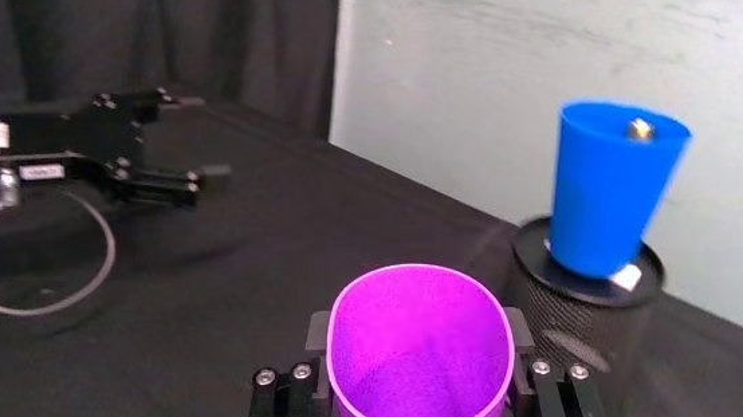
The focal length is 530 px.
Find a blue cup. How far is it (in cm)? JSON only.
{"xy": [612, 174], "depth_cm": 24.9}
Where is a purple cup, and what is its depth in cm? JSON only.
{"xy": [421, 349], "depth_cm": 17.2}
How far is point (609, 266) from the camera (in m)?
0.277
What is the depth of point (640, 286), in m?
0.277
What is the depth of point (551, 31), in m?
0.749
